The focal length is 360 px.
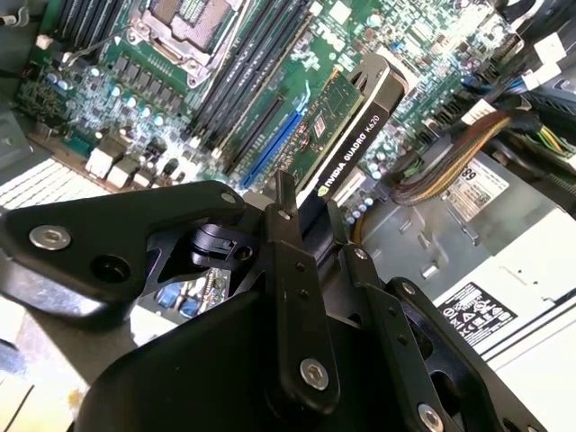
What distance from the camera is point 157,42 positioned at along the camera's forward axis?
288 mm

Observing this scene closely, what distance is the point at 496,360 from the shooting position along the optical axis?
10.16 inches

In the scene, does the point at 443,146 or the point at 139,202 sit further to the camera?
the point at 443,146

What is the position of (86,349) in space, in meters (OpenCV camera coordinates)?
(-0.035, 0.023, 0.061)

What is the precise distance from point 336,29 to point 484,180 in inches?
6.49

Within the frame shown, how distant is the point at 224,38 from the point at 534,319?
309 mm

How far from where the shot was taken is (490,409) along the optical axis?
0.079 m

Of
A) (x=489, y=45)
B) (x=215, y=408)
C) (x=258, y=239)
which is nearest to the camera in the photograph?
(x=215, y=408)

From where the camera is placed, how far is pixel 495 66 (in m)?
0.296

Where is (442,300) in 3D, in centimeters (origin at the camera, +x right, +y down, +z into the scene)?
(10.3, 5.6, 23.4)

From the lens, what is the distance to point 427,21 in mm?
282

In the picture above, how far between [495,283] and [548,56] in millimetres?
161

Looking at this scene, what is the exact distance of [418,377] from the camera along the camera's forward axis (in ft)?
0.241

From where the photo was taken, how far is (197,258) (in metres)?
0.104

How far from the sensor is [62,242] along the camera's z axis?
0.066 meters

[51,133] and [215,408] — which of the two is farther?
[51,133]

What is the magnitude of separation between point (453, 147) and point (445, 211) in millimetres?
49

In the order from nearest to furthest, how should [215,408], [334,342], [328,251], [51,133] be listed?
1. [215,408]
2. [334,342]
3. [328,251]
4. [51,133]

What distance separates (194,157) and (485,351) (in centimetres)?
28.8

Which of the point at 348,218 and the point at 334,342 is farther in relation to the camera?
the point at 348,218

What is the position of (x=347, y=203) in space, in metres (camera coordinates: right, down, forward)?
(0.061, -0.011, 0.359)

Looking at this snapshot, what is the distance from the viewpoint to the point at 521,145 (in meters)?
0.283

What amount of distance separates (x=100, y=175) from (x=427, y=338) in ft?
0.997
